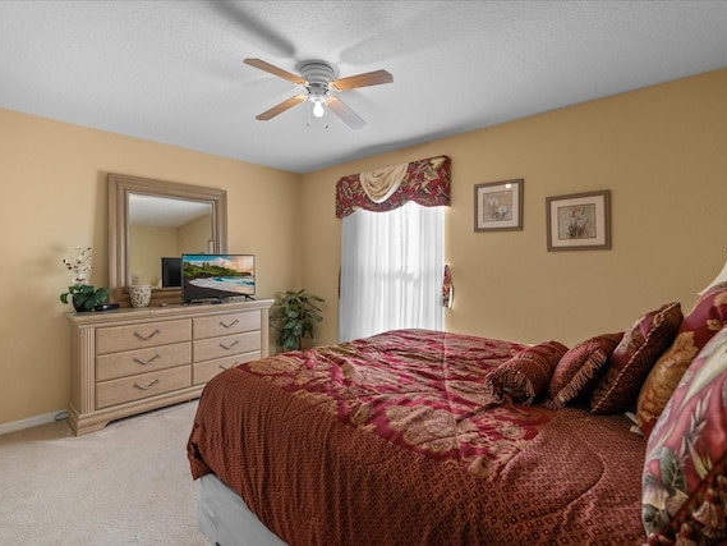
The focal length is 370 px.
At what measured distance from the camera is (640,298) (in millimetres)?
2454

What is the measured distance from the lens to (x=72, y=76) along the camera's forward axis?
238 centimetres

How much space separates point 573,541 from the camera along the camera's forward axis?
28.0 inches

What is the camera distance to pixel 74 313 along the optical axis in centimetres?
307

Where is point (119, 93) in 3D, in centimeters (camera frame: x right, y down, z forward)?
(-171, -125, 262)

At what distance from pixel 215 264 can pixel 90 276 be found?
3.41 ft

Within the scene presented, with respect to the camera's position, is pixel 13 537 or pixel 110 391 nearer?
pixel 13 537

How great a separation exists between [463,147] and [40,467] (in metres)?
3.95

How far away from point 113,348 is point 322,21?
2838 millimetres

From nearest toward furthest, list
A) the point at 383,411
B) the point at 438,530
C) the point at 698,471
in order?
the point at 698,471 → the point at 438,530 → the point at 383,411

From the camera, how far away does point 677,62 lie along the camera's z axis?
2.11 metres

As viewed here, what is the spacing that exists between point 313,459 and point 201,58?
223 centimetres

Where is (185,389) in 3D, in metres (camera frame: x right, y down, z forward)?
(-1.62, 1.07, 3.41)

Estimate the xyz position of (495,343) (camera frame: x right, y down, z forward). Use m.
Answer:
(0.83, 0.44, 2.28)

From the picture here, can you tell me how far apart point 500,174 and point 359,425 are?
263 cm

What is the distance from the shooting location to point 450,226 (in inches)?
137

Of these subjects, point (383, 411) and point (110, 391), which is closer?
point (383, 411)

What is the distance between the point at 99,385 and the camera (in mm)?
2937

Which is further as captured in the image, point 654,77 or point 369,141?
point 369,141

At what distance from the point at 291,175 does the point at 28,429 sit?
3.57 meters

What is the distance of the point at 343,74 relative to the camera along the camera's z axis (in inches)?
92.2

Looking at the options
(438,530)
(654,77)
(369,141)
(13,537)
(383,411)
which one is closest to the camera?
(438,530)

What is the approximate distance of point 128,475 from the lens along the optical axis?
7.59 feet
